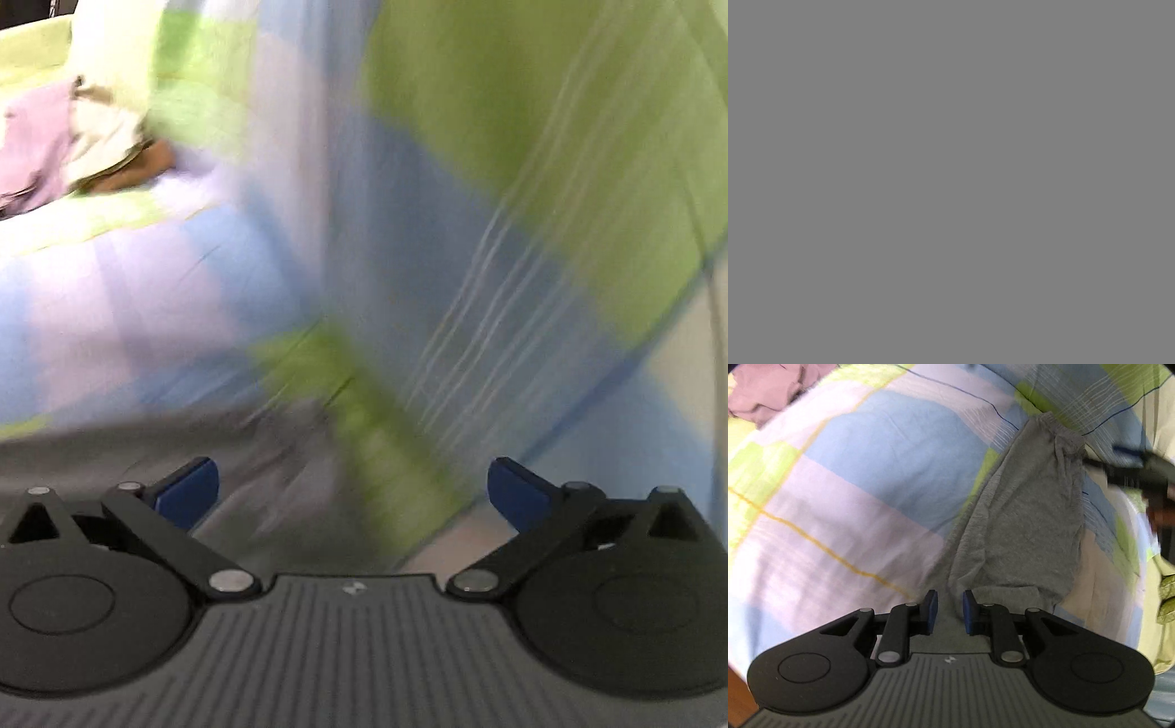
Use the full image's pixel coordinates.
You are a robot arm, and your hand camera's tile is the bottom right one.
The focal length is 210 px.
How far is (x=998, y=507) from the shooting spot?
0.196 meters

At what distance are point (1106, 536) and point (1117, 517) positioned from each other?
9.4cm

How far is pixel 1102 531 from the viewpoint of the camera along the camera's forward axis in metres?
0.282

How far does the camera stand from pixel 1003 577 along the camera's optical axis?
186mm

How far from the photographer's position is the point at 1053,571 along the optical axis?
0.209m

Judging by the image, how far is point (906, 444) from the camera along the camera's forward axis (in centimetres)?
17.1

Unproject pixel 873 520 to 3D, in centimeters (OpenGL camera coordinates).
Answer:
(-6.0, 2.2, -15.0)

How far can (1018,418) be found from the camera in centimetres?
25.0

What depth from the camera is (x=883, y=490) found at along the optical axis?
15.6 cm

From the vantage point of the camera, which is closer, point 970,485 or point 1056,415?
point 970,485

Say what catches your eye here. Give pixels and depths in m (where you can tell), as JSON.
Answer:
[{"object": "olive cloth", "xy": [1167, 596]}, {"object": "checked bedsheet", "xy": [861, 482], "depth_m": 0.150}, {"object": "grey garment", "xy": [1029, 520], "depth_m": 0.209}]

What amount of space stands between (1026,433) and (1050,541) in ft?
0.505

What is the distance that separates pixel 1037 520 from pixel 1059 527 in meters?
0.038

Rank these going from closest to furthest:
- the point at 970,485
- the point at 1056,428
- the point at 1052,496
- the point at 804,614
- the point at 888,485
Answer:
the point at 804,614 → the point at 888,485 → the point at 970,485 → the point at 1052,496 → the point at 1056,428

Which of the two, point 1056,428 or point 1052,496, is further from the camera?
point 1056,428

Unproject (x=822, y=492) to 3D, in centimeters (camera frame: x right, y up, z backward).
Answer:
(-10.4, 4.5, -13.9)

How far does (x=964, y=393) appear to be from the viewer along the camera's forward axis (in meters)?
0.219

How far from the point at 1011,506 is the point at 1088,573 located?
15.8 centimetres
